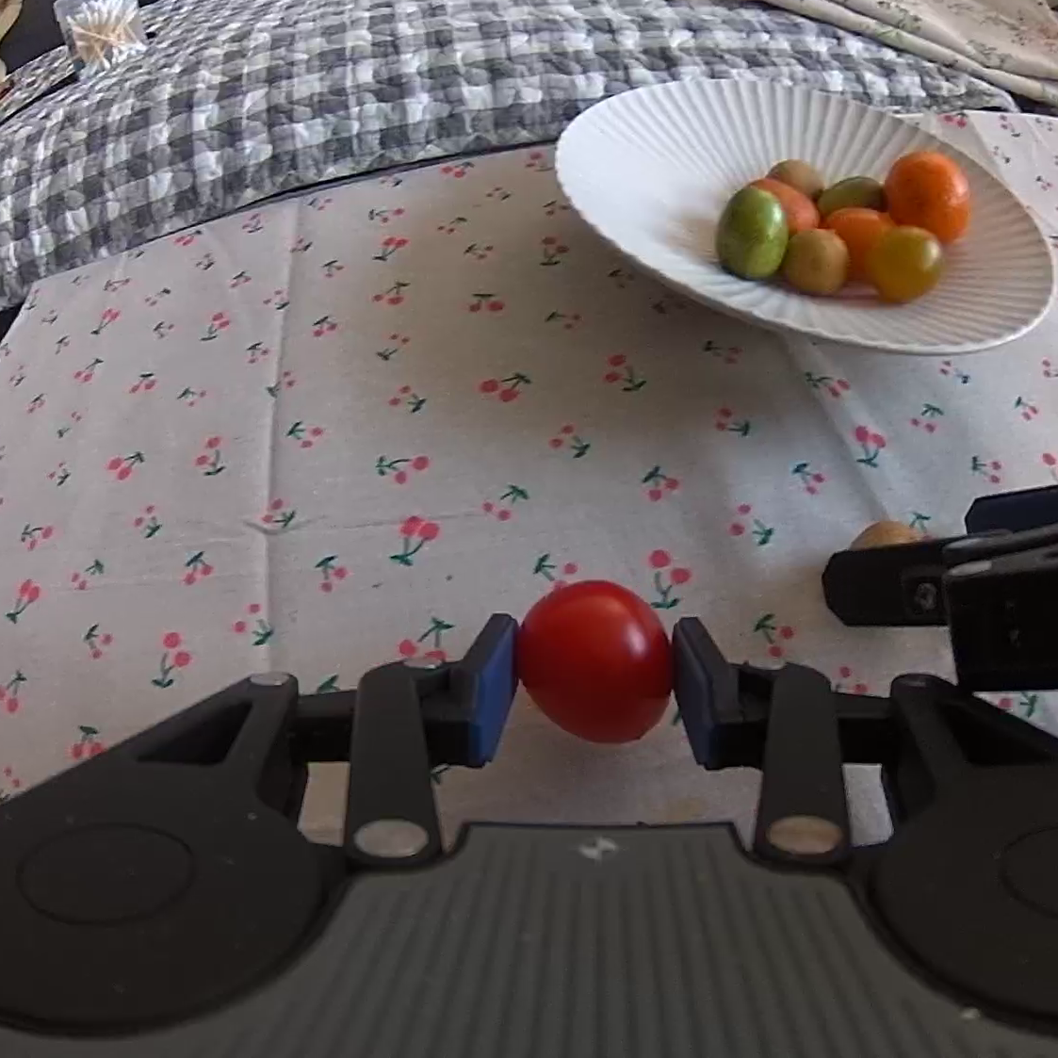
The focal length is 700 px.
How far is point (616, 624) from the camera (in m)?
0.14
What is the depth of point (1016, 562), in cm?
10.2
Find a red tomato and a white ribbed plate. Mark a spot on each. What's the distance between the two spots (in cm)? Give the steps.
Red tomato: at (593, 647), depth: about 14.1 cm
White ribbed plate: at (650, 162), depth: about 29.7 cm
Offset across the image: about 17.7 cm
Depth offset = 29.7 - 14.1 = 15.6 cm
Distance = sqrt(offset across the image^2 + depth offset^2) = sqrt(17.7^2 + 15.6^2) = 23.6 cm
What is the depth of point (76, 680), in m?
0.18
